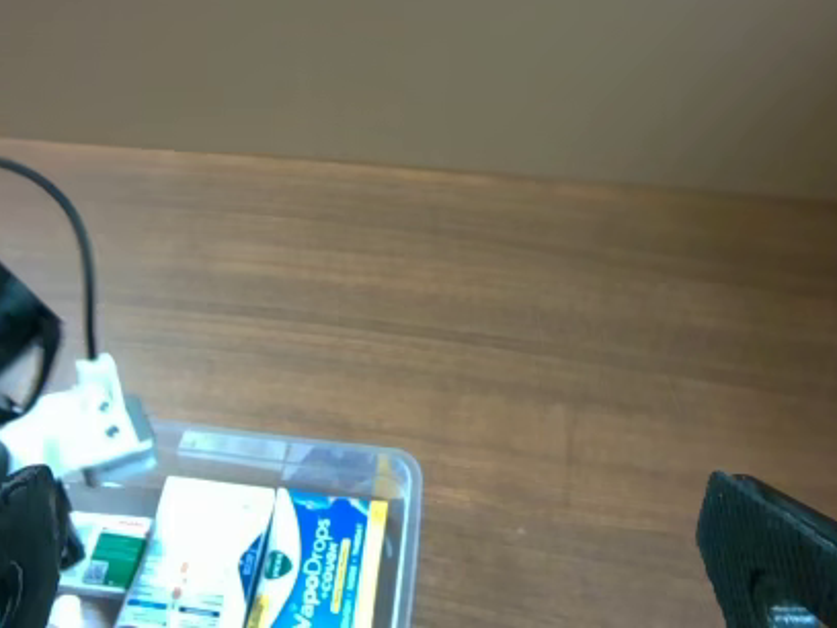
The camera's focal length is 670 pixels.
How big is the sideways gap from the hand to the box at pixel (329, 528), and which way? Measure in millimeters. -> left 49 mm
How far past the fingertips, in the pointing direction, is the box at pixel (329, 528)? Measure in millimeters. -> about 266 mm
